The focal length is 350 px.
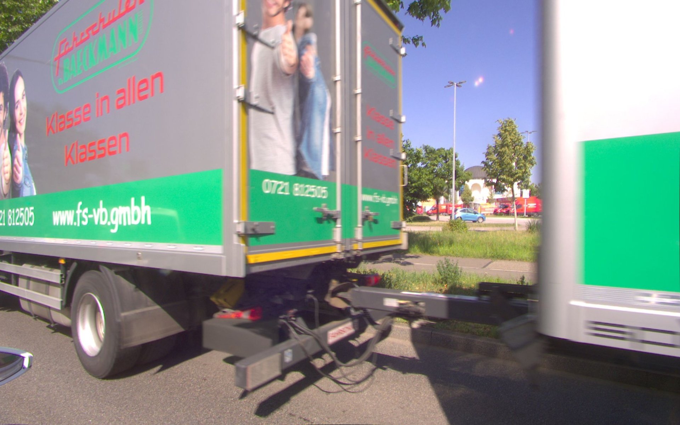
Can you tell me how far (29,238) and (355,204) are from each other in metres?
4.18

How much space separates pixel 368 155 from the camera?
3217 millimetres

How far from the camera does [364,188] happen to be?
3.25 m

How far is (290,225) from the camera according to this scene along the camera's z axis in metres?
2.36

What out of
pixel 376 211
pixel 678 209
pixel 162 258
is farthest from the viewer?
pixel 162 258

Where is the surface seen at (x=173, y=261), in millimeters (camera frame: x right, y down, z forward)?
(-3355, 815, 6963)

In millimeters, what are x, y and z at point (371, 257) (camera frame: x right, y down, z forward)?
(294, 353, 3293)

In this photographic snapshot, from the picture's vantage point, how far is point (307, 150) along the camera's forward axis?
2517 millimetres

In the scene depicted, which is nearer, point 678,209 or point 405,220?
point 678,209

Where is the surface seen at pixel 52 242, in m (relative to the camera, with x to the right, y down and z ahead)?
(-3.19, 0.25, 3.86)

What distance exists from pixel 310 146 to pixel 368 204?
0.93m

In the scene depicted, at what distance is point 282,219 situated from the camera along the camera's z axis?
90.5 inches

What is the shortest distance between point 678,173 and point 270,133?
189 cm

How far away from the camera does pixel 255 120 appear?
6.36 feet

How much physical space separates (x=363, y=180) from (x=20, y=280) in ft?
15.9

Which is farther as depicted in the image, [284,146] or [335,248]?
[335,248]

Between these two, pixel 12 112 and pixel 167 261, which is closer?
pixel 12 112

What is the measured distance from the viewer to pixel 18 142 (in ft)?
14.4

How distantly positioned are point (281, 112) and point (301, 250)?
2.97ft

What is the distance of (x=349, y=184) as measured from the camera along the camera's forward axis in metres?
2.96

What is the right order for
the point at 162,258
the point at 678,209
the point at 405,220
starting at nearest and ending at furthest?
the point at 678,209
the point at 405,220
the point at 162,258

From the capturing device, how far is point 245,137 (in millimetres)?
2105

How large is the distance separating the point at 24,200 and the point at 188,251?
3.43 m
